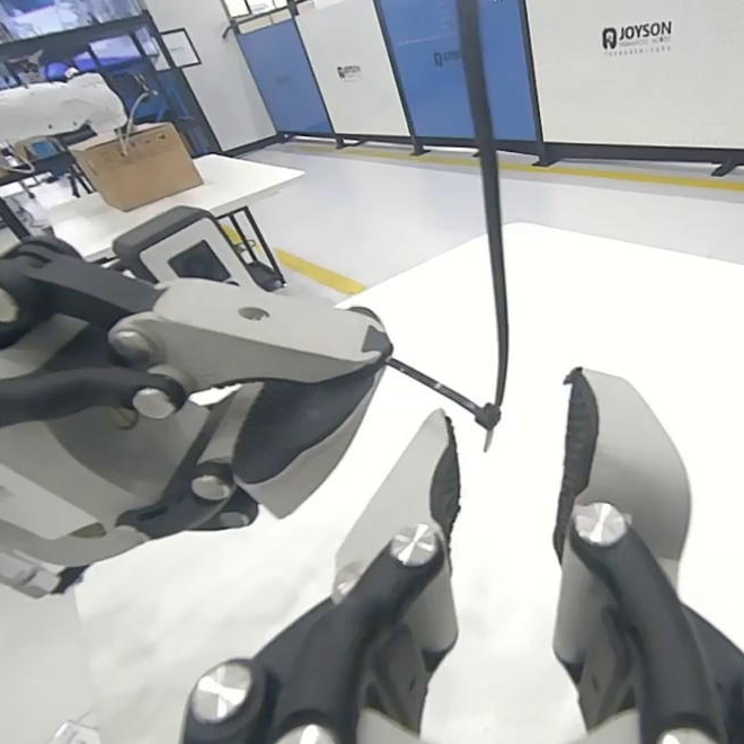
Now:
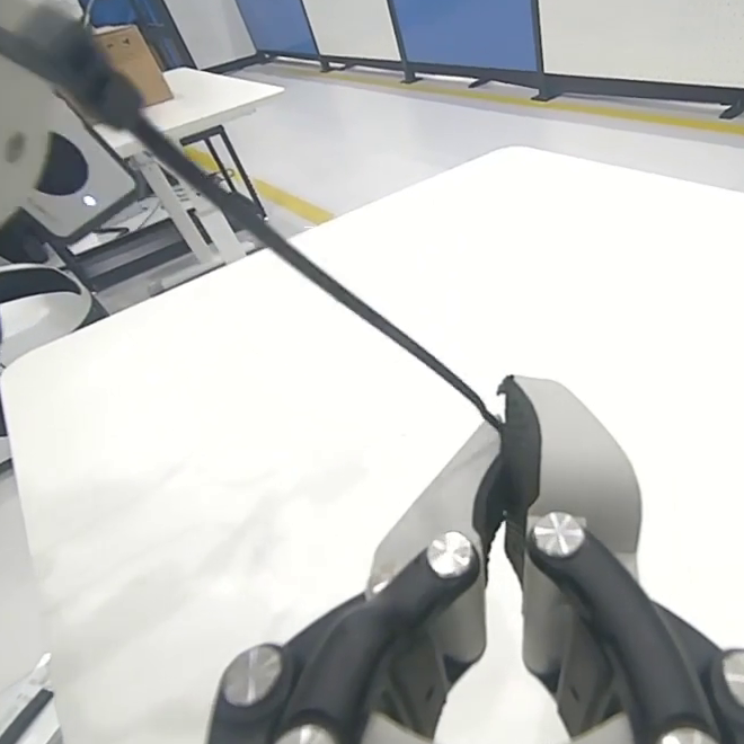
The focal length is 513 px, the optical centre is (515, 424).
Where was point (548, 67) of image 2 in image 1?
[547, 136]
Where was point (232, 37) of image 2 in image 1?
[255, 120]
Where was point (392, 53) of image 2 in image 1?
[402, 129]
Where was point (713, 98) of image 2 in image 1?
[704, 158]
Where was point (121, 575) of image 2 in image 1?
[164, 645]
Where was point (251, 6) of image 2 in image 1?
[272, 92]
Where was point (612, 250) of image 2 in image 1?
[609, 322]
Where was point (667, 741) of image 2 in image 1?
on the gripper
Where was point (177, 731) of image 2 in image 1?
out of view
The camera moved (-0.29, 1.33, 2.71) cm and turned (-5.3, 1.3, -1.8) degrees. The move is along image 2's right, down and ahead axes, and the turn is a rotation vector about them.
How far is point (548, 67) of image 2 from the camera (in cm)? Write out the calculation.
Match in image 1: (547, 136)
Lens distortion: small
Corrected for the turn = (547, 136) rotated by (5.3, -1.3, 1.8) degrees = (547, 72)
Shift in y = 72 − 67 = 5 px, too small to triangulate
Estimated depth ≈ 269.4 cm
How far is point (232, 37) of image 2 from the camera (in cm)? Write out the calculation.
Match in image 1: (255, 120)
Lens distortion: too large to triangulate
Estimated depth ≈ 396.2 cm
